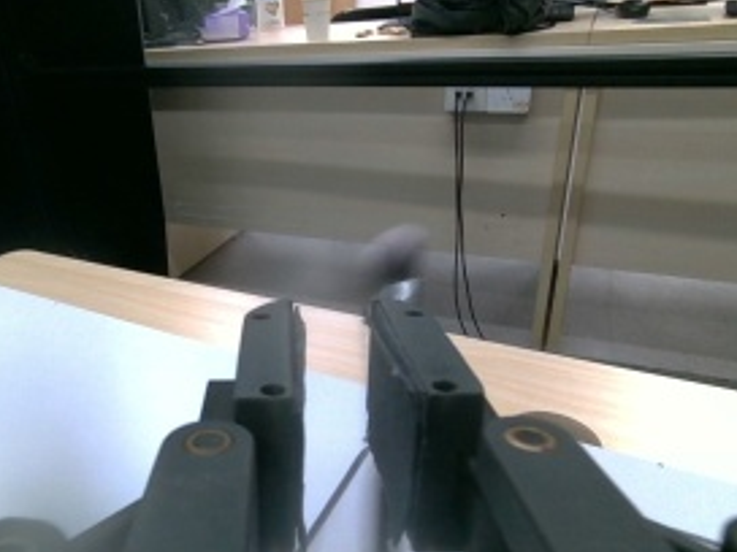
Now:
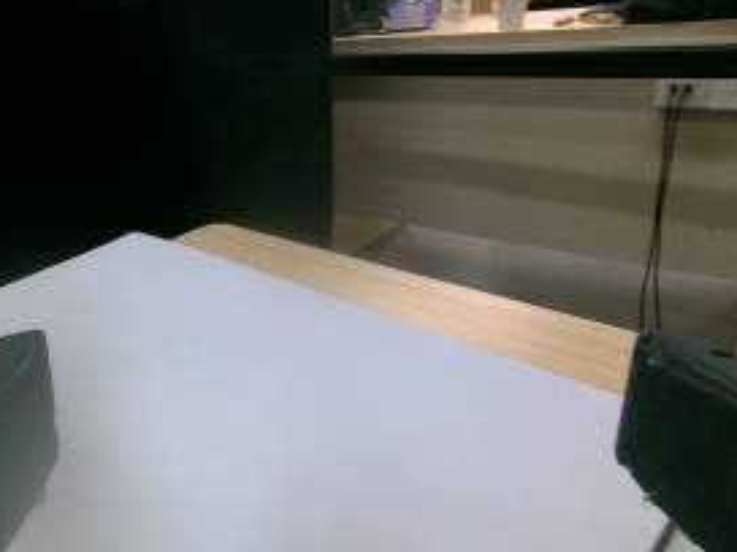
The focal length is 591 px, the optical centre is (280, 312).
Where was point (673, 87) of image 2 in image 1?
[457, 94]
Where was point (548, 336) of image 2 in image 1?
[332, 338]
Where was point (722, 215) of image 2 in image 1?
[509, 204]
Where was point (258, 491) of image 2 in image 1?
hidden
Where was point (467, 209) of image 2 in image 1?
[297, 212]
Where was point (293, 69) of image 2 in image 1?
[106, 81]
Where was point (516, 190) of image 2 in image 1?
[338, 192]
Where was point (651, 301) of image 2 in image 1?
[462, 284]
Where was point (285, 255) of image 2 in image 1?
[88, 279]
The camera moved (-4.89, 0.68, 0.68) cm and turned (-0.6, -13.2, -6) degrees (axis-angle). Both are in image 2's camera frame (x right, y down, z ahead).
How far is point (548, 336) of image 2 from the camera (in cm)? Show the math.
Match in image 1: (332, 338)
Lens distortion: small
Without the rotation = (332, 338) rotated by (0.6, 13.2, 6) degrees = (471, 346)
Disparity in x = 471 − 548 = -77 px
Pixels from centre = 471 − 280 = 191 px
Depth = (focal length × move right − pixels from centre × move ahead) / disparity = (591 × (-4.89) − 191 × 0.68) / (-77) = (-2889.99 − 129.88) / (-77) = -3019.87 / (-77) = 39.2 cm
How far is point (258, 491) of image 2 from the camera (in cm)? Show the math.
Match in image 1: hidden, so can't triangulate
Estimated depth ≈ 27.2 cm
